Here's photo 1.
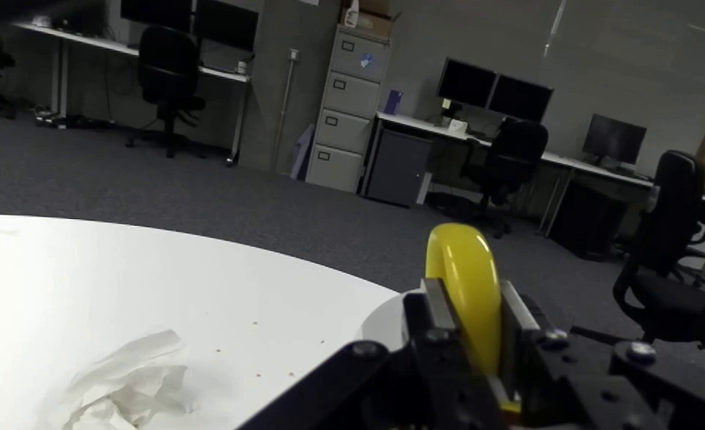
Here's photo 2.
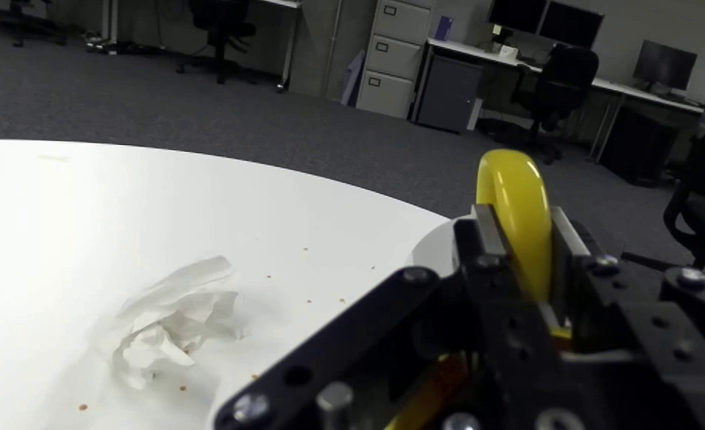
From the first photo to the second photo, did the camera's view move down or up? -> down
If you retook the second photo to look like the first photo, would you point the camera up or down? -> up
